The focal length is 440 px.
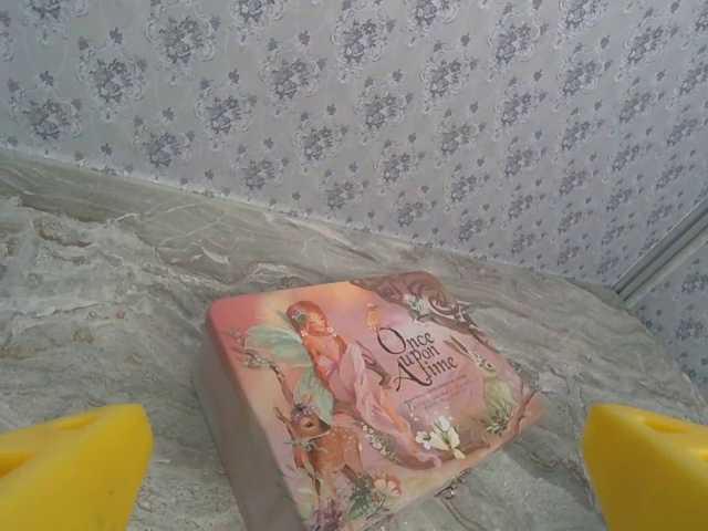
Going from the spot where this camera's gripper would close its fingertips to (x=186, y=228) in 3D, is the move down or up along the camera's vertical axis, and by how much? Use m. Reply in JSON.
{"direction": "up", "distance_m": 0.077}

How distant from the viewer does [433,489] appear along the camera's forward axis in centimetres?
27.6

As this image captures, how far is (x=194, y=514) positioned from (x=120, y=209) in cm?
32.1

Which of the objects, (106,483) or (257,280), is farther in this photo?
(257,280)

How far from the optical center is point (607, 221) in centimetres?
76.6

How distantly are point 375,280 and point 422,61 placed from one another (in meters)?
0.278

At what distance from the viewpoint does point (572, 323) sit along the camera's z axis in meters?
0.690

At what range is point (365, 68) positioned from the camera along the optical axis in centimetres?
49.9

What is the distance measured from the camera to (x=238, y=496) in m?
0.296

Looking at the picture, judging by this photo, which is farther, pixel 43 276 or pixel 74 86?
pixel 74 86

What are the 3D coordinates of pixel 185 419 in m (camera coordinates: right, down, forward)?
(-0.132, 0.116, 0.327)

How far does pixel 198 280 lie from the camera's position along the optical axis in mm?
434

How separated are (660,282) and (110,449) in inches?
39.70

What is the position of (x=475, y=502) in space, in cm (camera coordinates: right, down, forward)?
(10.2, 20.8, 37.8)

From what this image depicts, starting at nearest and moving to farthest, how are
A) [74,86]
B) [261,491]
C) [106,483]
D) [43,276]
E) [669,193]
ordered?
[106,483] → [261,491] → [43,276] → [74,86] → [669,193]

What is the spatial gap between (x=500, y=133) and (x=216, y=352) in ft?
1.584

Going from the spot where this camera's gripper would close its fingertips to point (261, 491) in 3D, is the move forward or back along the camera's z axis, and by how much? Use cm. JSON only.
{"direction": "forward", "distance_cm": 16.9}

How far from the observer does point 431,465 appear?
28.5cm

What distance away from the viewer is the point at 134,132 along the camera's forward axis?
49.4 centimetres

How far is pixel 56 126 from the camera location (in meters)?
0.473

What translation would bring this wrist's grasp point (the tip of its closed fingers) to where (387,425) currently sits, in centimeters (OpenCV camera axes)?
(1.8, 7.3, 20.1)

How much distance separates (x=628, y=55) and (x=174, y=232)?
604 millimetres

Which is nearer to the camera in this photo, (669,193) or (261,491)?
(261,491)

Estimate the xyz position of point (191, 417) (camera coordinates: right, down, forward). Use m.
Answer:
(-0.128, 0.116, 0.330)

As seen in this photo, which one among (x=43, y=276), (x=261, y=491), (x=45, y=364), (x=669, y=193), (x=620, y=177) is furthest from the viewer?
(x=669, y=193)

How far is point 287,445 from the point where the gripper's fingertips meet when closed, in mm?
180

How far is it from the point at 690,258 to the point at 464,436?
2.474 feet
